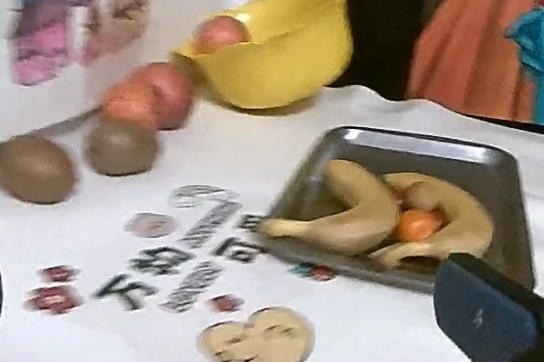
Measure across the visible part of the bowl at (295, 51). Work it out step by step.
True size: about 17.6 cm
Edges: (207, 82), (347, 15)
Size in the image = sqrt((347 - 207)^2 + (82 - 15)^2) = 155 px
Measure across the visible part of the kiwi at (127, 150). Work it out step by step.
True size: about 6.3 cm
Edges: (86, 145), (158, 154)
Size in the image = sqrt((158 - 86)^2 + (154 - 145)^2) = 73 px
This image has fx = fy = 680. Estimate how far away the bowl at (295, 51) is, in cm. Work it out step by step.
Depth = focal length * true size / size in the image = 680 * 17.6 / 155 = 77.2 cm
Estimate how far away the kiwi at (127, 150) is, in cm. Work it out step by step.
Depth = focal length * true size / size in the image = 680 * 6.3 / 73 = 58.7 cm
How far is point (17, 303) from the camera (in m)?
0.38
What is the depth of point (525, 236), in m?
0.49
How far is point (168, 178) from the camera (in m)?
0.59
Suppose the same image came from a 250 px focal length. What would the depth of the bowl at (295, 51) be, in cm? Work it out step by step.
Depth = focal length * true size / size in the image = 250 * 17.6 / 155 = 28.4 cm
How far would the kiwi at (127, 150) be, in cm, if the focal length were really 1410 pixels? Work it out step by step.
Depth = focal length * true size / size in the image = 1410 * 6.3 / 73 = 121.7 cm
